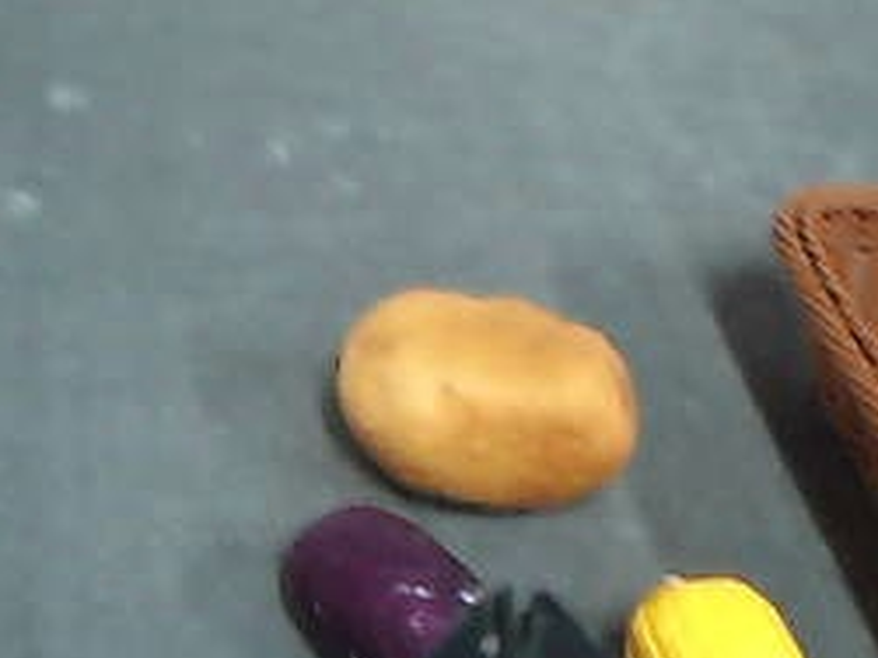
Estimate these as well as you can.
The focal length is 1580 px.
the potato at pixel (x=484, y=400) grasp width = 6 centimeters
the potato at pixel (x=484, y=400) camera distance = 45 centimeters
